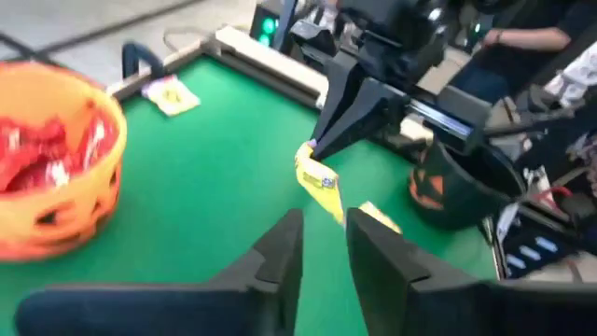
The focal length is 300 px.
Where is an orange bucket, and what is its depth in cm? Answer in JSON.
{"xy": [52, 216], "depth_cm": 25.9}
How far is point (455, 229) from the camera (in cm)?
54.5
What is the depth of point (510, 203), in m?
0.463
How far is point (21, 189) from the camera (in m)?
0.309
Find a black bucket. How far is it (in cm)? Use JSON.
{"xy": [463, 186], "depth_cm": 46.8}
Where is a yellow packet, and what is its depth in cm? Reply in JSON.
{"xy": [315, 175], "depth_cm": 24.2}
